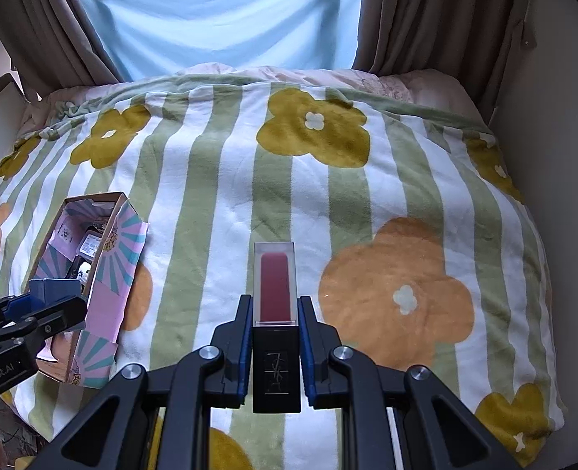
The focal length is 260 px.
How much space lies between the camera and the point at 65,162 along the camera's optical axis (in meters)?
0.484

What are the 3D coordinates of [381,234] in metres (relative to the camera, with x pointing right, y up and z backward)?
(0.156, 0.001, -0.409)

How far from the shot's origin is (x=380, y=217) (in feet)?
1.347

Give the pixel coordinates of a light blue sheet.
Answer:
(223,10)

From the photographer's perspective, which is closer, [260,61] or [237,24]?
[237,24]

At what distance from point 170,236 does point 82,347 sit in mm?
250

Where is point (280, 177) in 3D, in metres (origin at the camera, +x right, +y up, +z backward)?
(-0.014, 0.103, -0.444)

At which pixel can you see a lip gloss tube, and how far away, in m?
(276, 288), 0.111 m

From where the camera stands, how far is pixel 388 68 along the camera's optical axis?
0.650 metres

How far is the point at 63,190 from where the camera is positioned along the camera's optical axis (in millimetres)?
441

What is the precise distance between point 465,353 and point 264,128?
577 millimetres

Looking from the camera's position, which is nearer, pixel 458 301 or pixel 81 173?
pixel 458 301

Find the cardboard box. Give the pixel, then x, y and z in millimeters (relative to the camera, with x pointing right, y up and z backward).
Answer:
[113,272], at (-270, -57, -323)

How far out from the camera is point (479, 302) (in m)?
0.337

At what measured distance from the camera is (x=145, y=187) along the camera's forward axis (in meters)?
0.469

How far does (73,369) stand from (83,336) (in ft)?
0.165

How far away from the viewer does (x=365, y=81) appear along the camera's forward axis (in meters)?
0.612

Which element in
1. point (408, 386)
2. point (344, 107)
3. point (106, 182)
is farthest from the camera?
point (344, 107)

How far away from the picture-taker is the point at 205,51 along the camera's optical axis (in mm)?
796

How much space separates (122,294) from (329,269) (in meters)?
0.341
